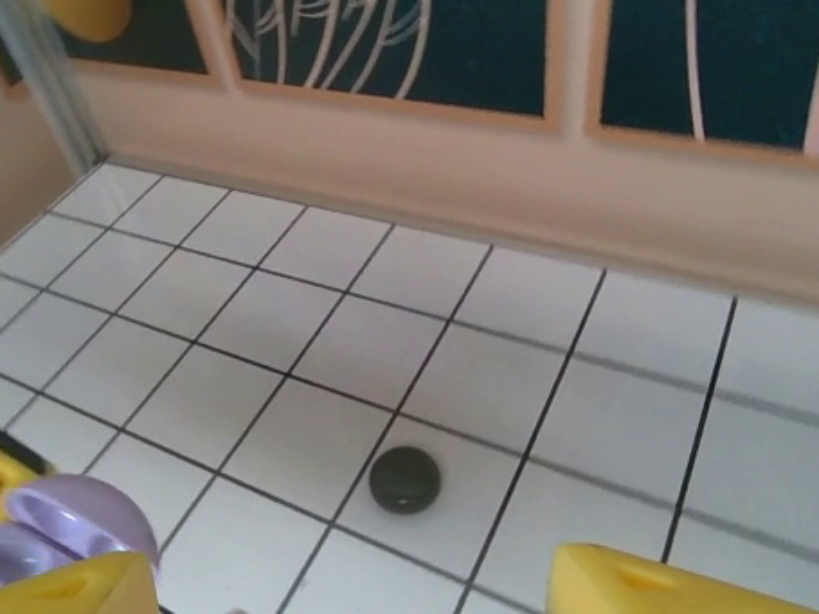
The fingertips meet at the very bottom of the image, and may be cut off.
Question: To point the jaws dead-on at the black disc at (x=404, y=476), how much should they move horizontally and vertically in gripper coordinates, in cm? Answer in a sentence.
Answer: The in-plane displacement from the gripper axis to the black disc at (x=404, y=476) amounts to 4.4 cm to the right and 23.4 cm down.

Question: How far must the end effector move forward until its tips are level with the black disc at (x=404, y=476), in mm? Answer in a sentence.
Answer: In the pointing direction, the distance still to close between the jaws and the black disc at (x=404, y=476) is 315 mm.

